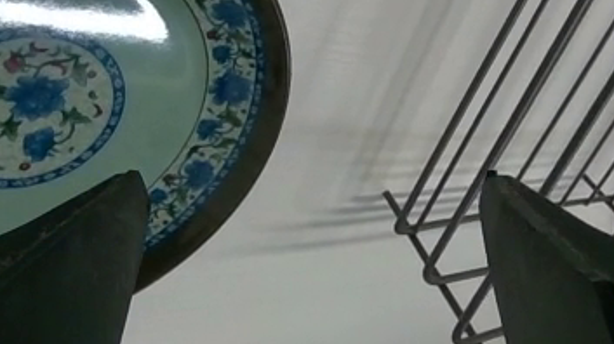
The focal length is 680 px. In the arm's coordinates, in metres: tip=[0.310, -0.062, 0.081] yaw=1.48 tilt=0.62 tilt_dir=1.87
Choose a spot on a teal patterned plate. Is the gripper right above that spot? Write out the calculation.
Teal patterned plate: pixel (4, 82)
Spot straight below the gripper: (173, 36)
Gap right in the image ≈ -0.047 m
Gap up in the image ≈ 0.001 m
Image right, in the arm's axes = (cos(yaw), sin(yaw)) = (cos(1.48), sin(1.48)) = (0.091, 0.996)
Image up, in the arm's axes = (-sin(yaw), cos(yaw)) = (-0.996, 0.091)
Move = gap right × image right + gap up × image up = -0.047 × (0.091, 0.996) + 0.001 × (-0.996, 0.091) = (-0.005, -0.047) m
Goal = tip + move = (0.310, -0.062) + (-0.005, -0.047) = (0.305, -0.109) m
Distance to move = √((-0.005)² + (-0.047)²) = 0.047 m
Lined up (within 0.02 m)? 0.047 ≥ 0.02, so no
